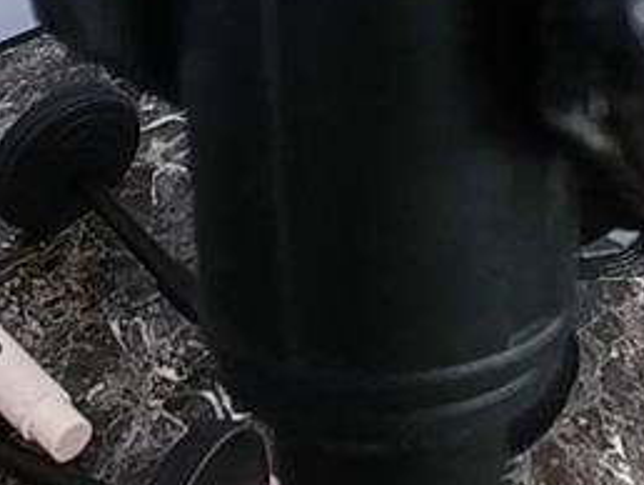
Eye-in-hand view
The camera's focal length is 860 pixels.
| viewer distance to the spot at [463, 51] | 42mm. |
| the spot at [66, 281] z distance from camera | 529mm. |
| closest between the spot at [490, 243] and the spot at [118, 136] | The spot at [490, 243]. |
| depth at the spot at [405, 221] | 45mm. |
| the spot at [28, 273] camera range | 524mm. |
| the spot at [168, 211] depth (from camera) | 614mm. |
